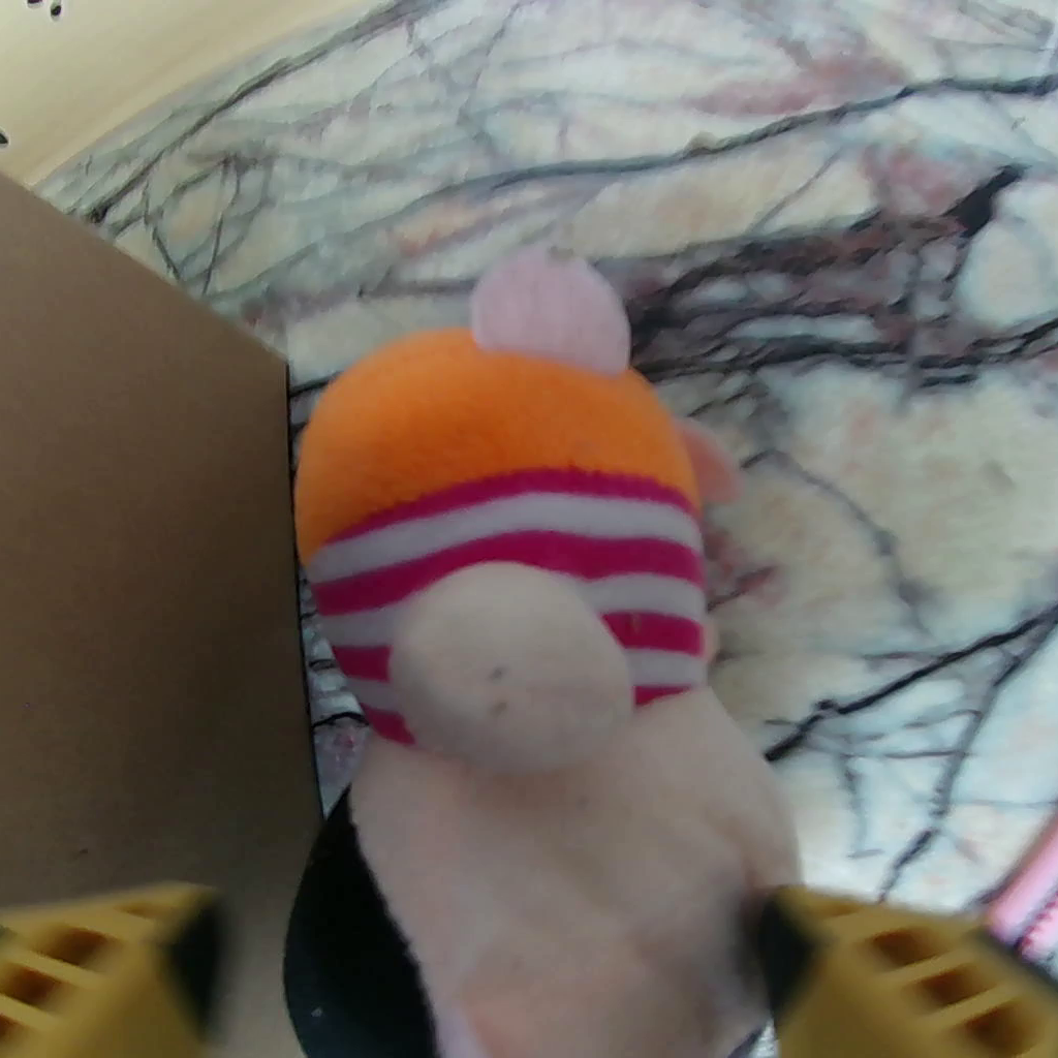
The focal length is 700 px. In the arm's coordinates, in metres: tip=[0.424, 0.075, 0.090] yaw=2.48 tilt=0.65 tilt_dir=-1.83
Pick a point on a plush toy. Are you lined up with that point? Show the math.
Plush toy: pixel (492, 820)
Spot straight below the gripper: (508, 879)
Error right in the picture ~ -0.002 m
Error up in the picture ~ 0.010 m
Picture right, in the arm's axes = (cos(yaw), sin(yaw)) = (cos(2.48), sin(2.48)) = (-0.789, 0.614)
Picture up, in the arm's axes = (-sin(yaw), cos(yaw)) = (-0.614, -0.789)
Move = error right * picture right + error up * picture up = -0.002 * (-0.789, 0.614) + 0.010 * (-0.614, -0.789) = (-0.005, -0.009) m
New position = tip + move = (0.424, 0.075) + (-0.005, -0.009) = (0.419, 0.066) m
Distance to move = sqrt((-0.005)**2 + (-0.009)**2) = 0.010 m
Lined up (within 0.02 m)? 0.010 < 0.02, so yes
